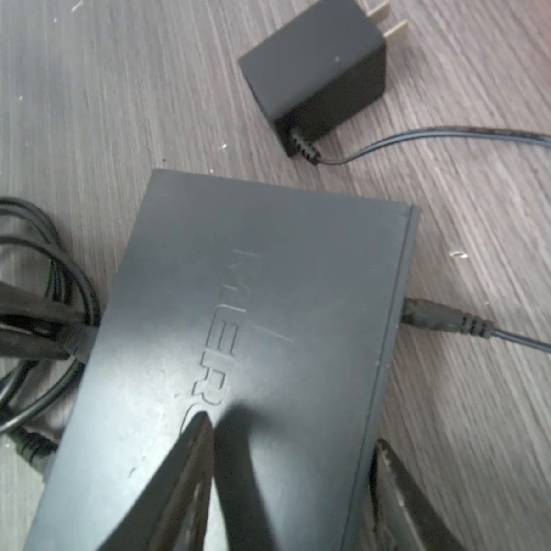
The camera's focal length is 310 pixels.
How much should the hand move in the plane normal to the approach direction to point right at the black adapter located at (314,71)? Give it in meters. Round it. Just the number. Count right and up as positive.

(0.01, 0.10)

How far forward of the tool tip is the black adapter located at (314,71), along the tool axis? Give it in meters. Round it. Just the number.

0.07

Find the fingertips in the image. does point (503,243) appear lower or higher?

higher

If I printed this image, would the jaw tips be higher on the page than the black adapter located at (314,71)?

no

